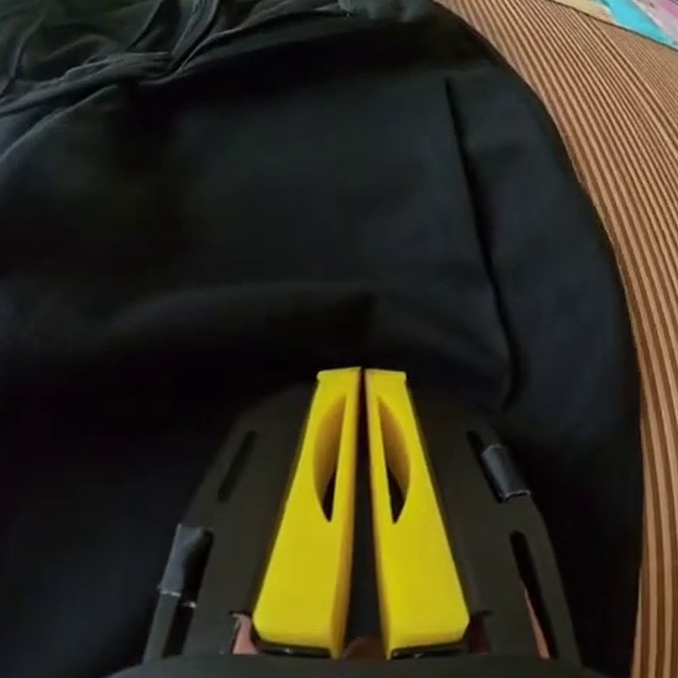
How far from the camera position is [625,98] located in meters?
0.323

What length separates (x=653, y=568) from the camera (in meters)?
0.141

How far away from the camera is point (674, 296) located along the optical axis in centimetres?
21.1

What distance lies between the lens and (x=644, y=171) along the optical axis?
267 millimetres

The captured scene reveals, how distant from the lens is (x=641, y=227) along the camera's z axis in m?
0.236

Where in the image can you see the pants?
(212, 211)

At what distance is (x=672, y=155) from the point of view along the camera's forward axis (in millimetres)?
282
